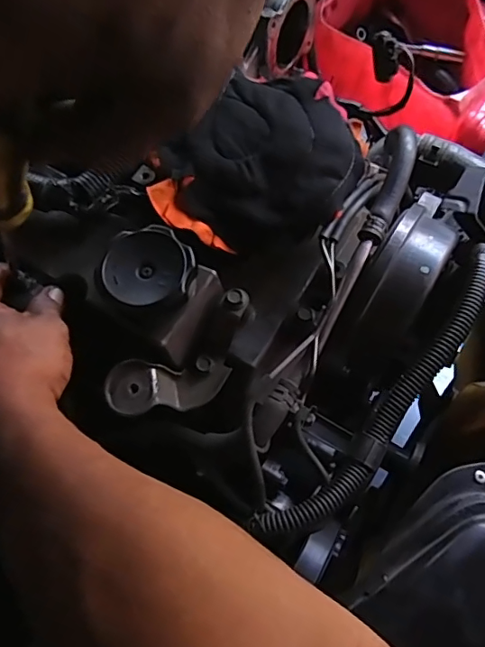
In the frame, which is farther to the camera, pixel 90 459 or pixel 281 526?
pixel 281 526

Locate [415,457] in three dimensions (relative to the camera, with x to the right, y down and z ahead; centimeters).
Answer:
(20.1, 15.6, 58.5)

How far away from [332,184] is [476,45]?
0.427m

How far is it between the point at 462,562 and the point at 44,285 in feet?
1.116

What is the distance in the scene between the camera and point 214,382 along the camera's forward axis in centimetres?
37.9

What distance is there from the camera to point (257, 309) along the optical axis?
402mm

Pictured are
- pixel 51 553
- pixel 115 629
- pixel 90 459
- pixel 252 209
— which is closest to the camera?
pixel 115 629

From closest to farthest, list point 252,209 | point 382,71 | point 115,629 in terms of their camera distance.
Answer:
point 115,629 < point 252,209 < point 382,71

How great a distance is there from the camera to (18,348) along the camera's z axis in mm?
294

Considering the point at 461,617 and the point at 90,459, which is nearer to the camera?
the point at 90,459

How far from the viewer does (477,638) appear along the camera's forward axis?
11.67 inches

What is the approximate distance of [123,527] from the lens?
204mm

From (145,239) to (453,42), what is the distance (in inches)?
24.30

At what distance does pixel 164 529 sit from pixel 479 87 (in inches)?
23.22

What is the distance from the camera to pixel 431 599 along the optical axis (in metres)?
0.309

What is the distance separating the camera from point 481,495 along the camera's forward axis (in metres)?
0.337

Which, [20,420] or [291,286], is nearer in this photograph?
[20,420]

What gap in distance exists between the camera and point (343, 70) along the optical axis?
0.639 metres

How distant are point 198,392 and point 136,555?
187mm

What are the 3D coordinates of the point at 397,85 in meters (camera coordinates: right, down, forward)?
(0.183, -0.282, 0.598)

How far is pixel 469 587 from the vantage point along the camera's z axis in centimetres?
30.9

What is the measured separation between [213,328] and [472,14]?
56.0 cm

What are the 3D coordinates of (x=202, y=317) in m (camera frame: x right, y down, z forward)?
(-0.029, -0.005, 0.367)
